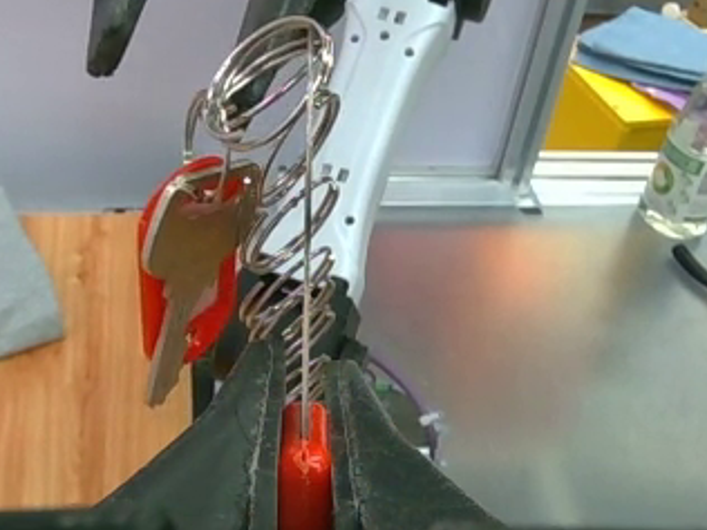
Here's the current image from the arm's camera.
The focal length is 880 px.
The estimated depth of pixel (488, 475) from the camera is 601 millimeters.
Of pixel (168, 484) and pixel (529, 1), the one in front from the camera's view is pixel (168, 484).
The distance separating pixel (356, 504) and pixel (488, 475) is roughly 540 millimeters.
The photo places pixel (462, 186) at a depth of 840 millimeters.
The depth at pixel (356, 504) is 82 millimeters.
Measured from the camera, the farther of pixel (92, 242) and pixel (638, 110) is pixel (638, 110).
